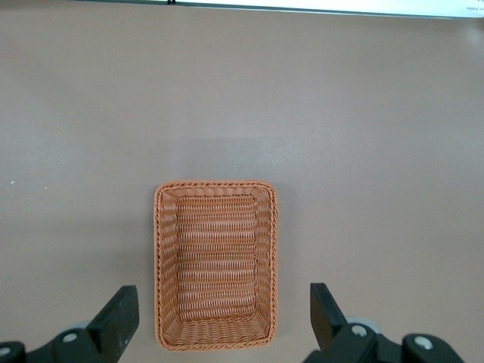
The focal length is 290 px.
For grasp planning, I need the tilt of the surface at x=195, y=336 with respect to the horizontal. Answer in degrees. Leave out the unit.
72
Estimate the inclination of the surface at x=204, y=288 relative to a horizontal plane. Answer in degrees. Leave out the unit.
1
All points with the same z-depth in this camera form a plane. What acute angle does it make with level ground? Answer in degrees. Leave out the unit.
4
